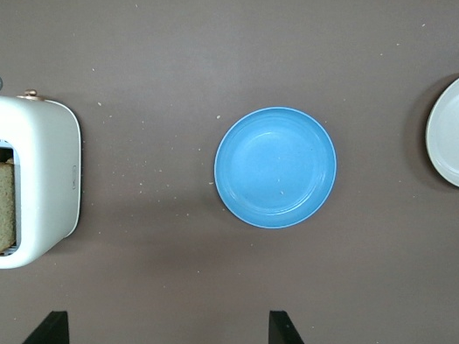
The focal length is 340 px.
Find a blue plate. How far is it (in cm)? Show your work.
Position in the image: (275, 168)
Endpoints: (214, 168), (337, 168)
Span in the image = 337 − 214 = 123 px
True span ≈ 20.0 cm
Depth = focal length × true span / span in the image = 340 × 20.0 / 123 = 55.3 cm
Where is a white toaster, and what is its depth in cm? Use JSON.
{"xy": [44, 172], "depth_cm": 43.4}
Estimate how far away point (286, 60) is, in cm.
54.4
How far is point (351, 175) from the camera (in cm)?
57.6
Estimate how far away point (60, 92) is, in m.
0.555
